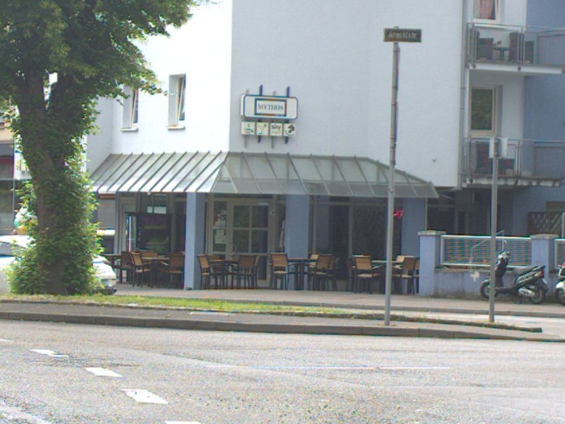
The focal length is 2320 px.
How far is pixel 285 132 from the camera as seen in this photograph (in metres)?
56.8

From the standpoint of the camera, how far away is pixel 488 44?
2307 inches

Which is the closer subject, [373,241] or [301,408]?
[301,408]

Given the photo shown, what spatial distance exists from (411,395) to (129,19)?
19.9 meters

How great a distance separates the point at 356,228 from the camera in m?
66.0

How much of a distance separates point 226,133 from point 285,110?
1.75 m

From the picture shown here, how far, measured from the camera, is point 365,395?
20.4 m

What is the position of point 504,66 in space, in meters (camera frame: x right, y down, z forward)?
(5.56, -3.63, 58.57)

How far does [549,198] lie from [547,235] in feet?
3.18

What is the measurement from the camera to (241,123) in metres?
56.9

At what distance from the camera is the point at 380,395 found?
67.1ft

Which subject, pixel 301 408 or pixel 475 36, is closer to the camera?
pixel 301 408

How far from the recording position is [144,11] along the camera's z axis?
39.2m

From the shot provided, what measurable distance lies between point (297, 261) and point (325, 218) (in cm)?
255

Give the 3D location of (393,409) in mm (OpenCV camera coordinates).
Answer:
(895, 1589, 18845)

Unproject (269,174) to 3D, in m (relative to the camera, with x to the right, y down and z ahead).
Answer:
(-0.32, -0.90, 56.51)

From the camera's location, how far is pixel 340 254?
55496 millimetres

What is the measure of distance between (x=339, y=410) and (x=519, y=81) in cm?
4269

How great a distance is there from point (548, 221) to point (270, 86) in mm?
8979

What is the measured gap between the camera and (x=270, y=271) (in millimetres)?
57512
